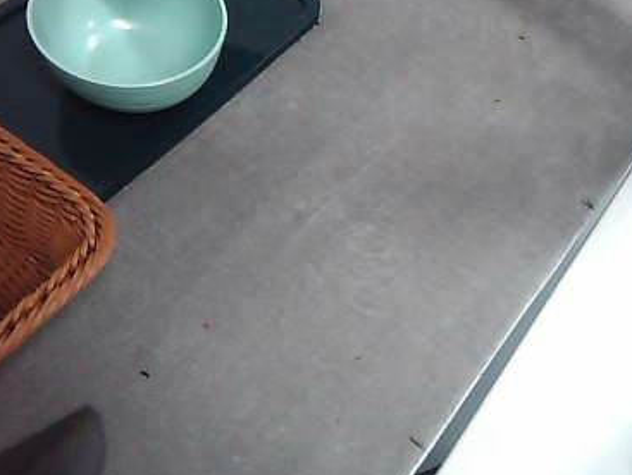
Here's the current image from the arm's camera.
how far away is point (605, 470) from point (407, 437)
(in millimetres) The distance is about 120 millimetres.
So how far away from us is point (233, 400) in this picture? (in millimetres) Somewhere near 451 millimetres.
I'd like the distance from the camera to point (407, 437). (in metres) Maybe 0.447 metres.
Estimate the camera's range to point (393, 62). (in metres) I'd estimate 0.594 metres.
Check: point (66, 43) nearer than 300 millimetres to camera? No.
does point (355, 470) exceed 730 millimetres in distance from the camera No.
